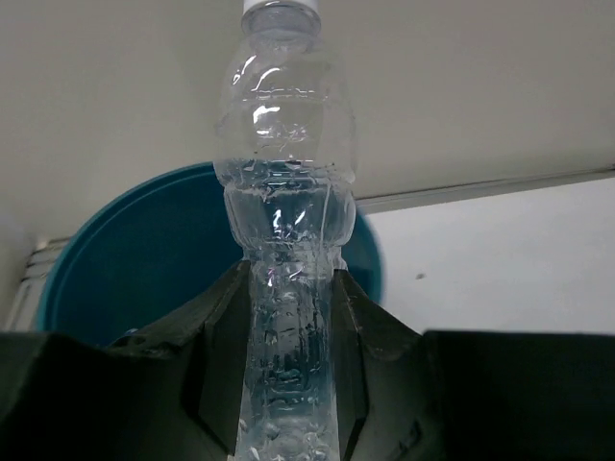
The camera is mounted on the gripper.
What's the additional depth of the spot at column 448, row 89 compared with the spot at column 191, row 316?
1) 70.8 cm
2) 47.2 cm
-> 2
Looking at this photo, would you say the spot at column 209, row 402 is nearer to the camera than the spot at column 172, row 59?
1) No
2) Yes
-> 2
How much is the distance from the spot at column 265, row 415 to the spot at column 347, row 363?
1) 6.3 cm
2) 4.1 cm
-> 1
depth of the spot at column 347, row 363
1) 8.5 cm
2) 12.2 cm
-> 1
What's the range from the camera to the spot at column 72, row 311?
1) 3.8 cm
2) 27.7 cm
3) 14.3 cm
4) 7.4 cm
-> 2
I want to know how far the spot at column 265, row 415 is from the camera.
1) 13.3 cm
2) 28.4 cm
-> 1
